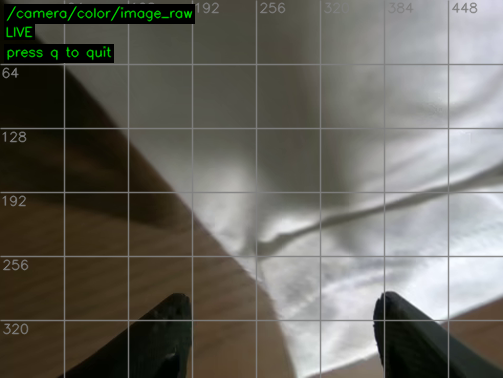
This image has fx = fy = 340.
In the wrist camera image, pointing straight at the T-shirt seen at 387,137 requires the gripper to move up.
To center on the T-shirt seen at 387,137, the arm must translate right.
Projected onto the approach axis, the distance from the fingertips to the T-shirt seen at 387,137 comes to 3.3 centimetres.
